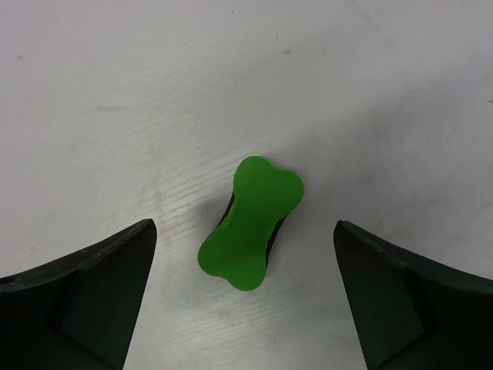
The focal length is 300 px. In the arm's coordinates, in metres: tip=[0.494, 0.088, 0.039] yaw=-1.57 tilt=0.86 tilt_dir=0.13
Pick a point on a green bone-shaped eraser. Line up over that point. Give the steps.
Green bone-shaped eraser: at (250, 223)
Spot straight below the gripper: (243, 217)
Gap right in the image ≈ 0.004 m
Gap up in the image ≈ -0.003 m
Image right, in the arm's axes = (cos(yaw), sin(yaw)) = (cos(-1.57), sin(-1.57)) = (0.001, -1.000)
Image up, in the arm's axes = (-sin(yaw), cos(yaw)) = (1.000, 0.001)
Move = gap right × image right + gap up × image up = 0.004 × (0.001, -1.000) + (-0.003) × (1.000, 0.001) = (-0.003, -0.004) m
New position = tip + move = (0.494, 0.088) + (-0.003, -0.004) = (0.491, 0.084) m
Distance to move = √((-0.003)² + (-0.004)²) = 0.005 m
Lined up before moving (within 0.02 m)? 0.005 < 0.02, so yes
